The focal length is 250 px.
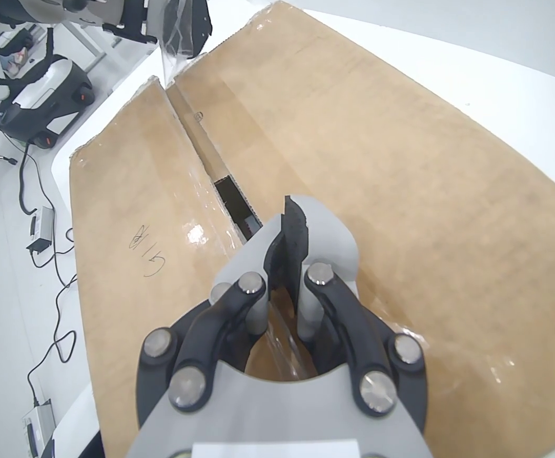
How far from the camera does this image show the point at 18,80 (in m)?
1.598

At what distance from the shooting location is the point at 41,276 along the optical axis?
1.365 meters

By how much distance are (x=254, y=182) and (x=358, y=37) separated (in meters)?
0.390

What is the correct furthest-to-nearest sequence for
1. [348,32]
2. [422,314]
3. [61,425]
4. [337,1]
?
[337,1] > [61,425] > [348,32] > [422,314]

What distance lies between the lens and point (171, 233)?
0.485ft

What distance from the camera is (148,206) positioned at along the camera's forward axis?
0.162 meters

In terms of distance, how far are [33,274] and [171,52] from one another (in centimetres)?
178.9

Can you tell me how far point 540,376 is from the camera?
0.075m

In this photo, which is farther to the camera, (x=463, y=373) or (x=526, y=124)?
(x=526, y=124)

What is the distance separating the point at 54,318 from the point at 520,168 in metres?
1.714

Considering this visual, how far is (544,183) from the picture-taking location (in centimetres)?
9.0

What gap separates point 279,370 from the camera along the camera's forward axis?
10.7cm

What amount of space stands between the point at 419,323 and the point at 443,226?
0.130 ft

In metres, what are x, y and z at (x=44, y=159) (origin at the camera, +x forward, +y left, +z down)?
(1.788, 1.712, -0.506)

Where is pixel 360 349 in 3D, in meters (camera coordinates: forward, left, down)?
(0.064, -0.020, 0.031)

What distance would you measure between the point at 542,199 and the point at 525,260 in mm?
27

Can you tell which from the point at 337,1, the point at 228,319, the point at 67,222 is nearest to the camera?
the point at 228,319

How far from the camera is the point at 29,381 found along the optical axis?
1159 mm

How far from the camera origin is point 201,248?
13.7cm

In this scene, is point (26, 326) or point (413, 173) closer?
point (413, 173)

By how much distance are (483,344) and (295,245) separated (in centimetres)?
7.7

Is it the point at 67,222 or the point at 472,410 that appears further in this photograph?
the point at 67,222

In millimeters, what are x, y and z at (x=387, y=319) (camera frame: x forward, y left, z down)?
(98, -42, 36)
